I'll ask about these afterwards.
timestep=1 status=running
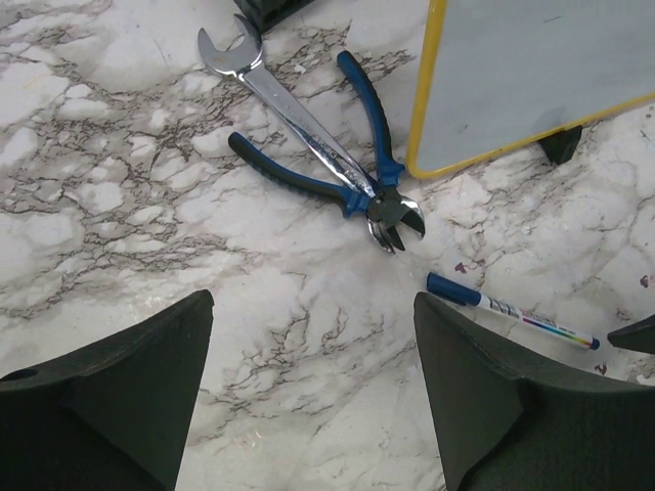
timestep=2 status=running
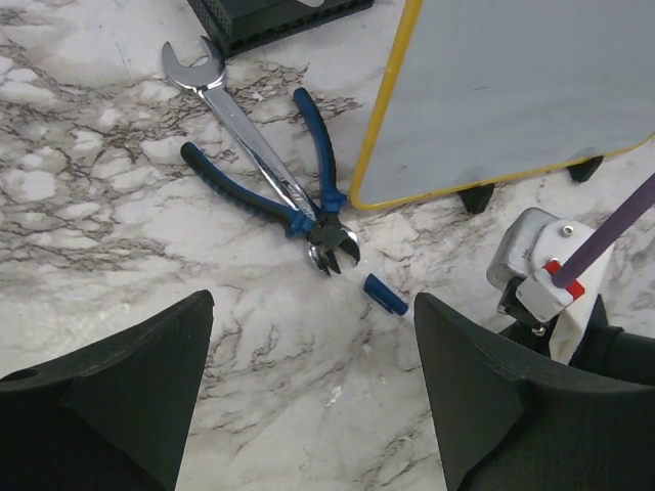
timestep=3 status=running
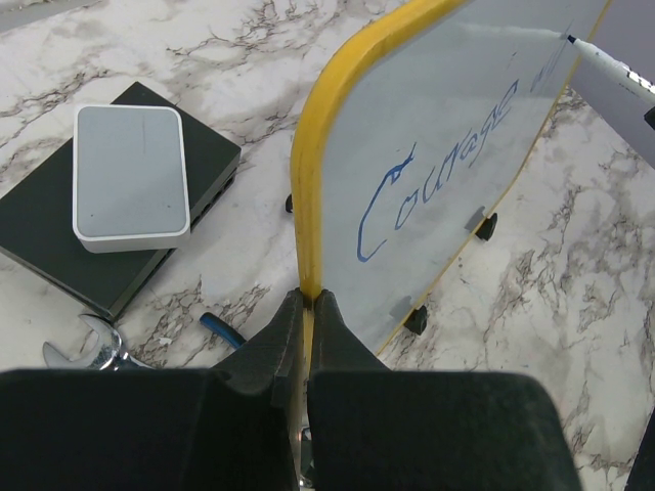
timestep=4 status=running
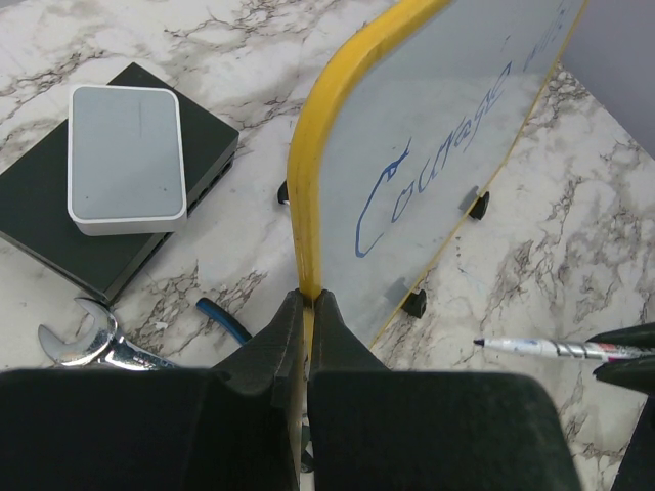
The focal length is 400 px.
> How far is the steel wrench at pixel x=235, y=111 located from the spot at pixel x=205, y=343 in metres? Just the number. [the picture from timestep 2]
0.226
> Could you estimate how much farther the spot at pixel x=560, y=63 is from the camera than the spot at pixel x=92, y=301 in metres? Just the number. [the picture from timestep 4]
0.299
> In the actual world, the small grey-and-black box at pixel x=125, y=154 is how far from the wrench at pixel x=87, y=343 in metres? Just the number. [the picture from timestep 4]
0.136
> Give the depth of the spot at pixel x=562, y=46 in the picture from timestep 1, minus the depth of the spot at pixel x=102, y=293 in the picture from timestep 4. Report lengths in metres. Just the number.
-0.040
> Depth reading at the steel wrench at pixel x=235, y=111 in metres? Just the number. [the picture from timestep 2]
0.314
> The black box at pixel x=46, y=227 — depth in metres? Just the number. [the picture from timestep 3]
0.261
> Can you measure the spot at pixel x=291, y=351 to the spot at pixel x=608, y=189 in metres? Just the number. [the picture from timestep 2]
0.382
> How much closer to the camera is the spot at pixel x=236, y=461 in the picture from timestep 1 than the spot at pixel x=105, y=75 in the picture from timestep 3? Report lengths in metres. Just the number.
0.084
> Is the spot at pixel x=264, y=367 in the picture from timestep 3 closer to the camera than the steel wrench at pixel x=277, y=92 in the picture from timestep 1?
Yes
